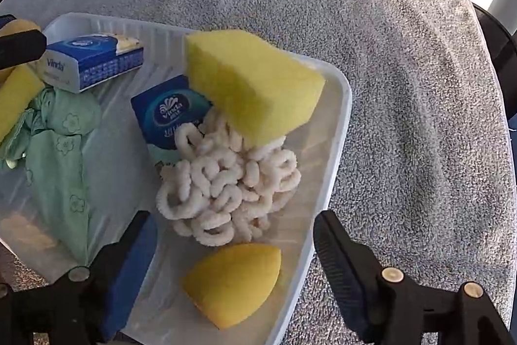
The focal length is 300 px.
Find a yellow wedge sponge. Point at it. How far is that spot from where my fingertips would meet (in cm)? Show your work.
Where the fingertips would meet: at (236, 221), depth ≈ 12.9 cm
Yellow wedge sponge: at (267, 93), depth ≈ 12.3 cm
Ahead = object depth − fingertip depth = 12.3 − 12.9 = -0.6 cm
Right of the fingertips ≈ 1.3 cm
Down from the fingertips ≈ -5.5 cm
Total distance = √(ahead² + right² + down²) = √((-0.6)² + 1.3² + (-5.5)²) = 5.7 cm
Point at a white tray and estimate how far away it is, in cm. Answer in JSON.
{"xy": [123, 180], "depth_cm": 19.1}
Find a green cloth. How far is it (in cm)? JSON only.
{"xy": [47, 140], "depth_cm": 17.0}
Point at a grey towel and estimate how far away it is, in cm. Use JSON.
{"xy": [424, 188], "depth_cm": 17.3}
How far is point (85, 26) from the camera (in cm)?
23.8
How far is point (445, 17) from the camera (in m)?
0.252
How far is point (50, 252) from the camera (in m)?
0.158
